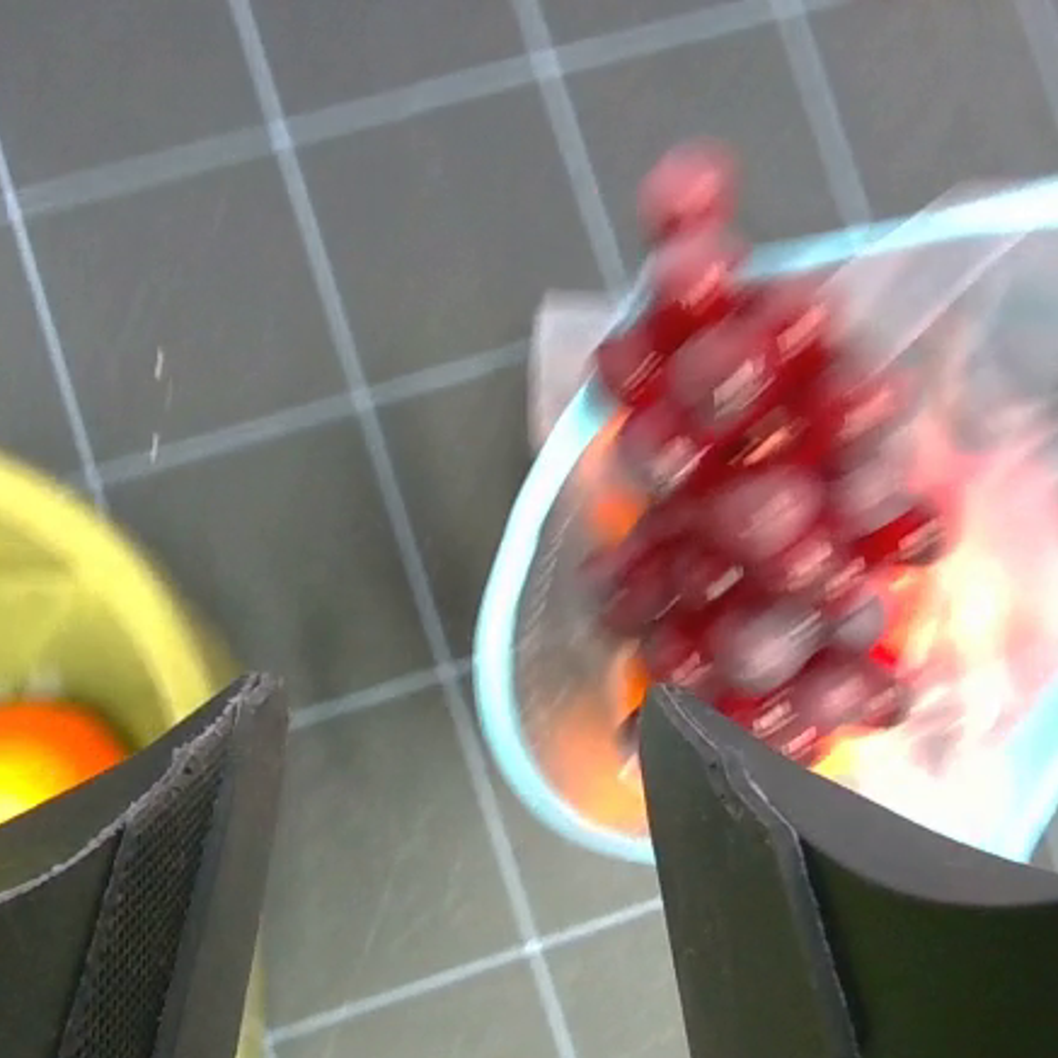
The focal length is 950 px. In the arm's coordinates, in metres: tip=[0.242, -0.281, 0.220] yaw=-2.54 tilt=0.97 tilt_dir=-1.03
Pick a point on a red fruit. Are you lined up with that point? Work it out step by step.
Red fruit: at (630, 369)
Where the gripper would land if it went straight down: (420, 683)
Offset right in the picture ~ 0.037 m
Offset up in the picture ~ 0.066 m
Picture right, in the arm's axes = (cos(yaw), sin(yaw)) = (cos(-2.54), sin(-2.54)) = (-0.824, -0.566)
Picture up, in the arm's axes = (-sin(yaw), cos(yaw)) = (0.566, -0.824)
Move = offset right * picture right + offset up * picture up = 0.037 * (-0.824, -0.566) + 0.066 * (0.566, -0.824) = (0.007, -0.075) m
New position = tip + move = (0.242, -0.281) + (0.007, -0.075) = (0.249, -0.356) m
Distance to move = sqrt(0.007**2 + (-0.075)**2) = 0.075 m
Lined up (within 0.02 m)? 0.075 >= 0.02, so no
